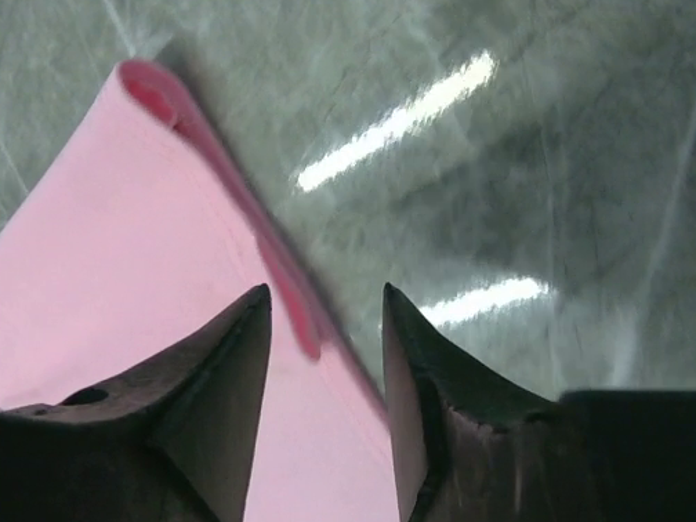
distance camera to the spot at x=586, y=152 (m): 0.126
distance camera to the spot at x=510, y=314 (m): 0.156
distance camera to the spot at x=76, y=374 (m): 0.316
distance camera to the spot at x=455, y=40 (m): 0.129
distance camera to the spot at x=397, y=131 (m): 0.148
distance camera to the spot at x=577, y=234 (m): 0.136
